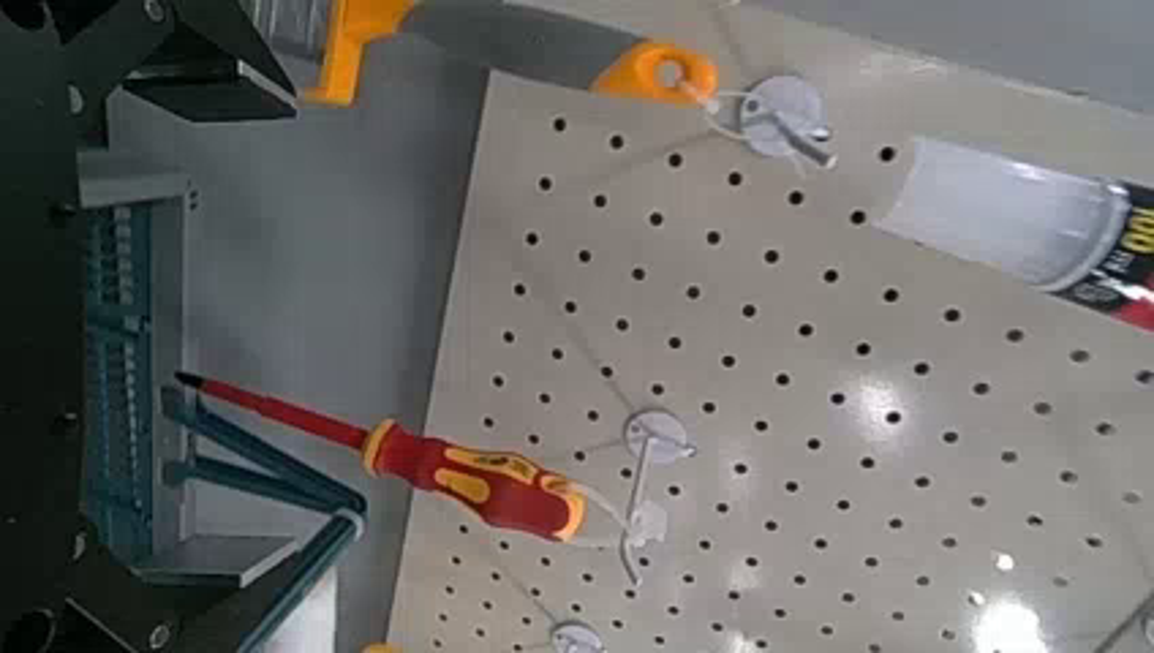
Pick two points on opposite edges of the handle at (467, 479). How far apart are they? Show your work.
Actual size ≈ 10.0 cm
Edge pixels: (363, 451), (583, 512)
Size in the image = √((583 − 363)² + (512 − 451)²) = 228 px
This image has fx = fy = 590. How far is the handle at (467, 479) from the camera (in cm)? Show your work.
Depth = focal length × actual size ÷ size in the image = 590 × 10.0 ÷ 228 = 25.9 cm
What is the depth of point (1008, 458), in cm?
29.0
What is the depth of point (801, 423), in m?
0.307
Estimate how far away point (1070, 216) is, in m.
0.163
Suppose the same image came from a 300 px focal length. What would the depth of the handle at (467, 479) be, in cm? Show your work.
Depth = focal length × actual size ÷ size in the image = 300 × 10.0 ÷ 228 = 13.2 cm
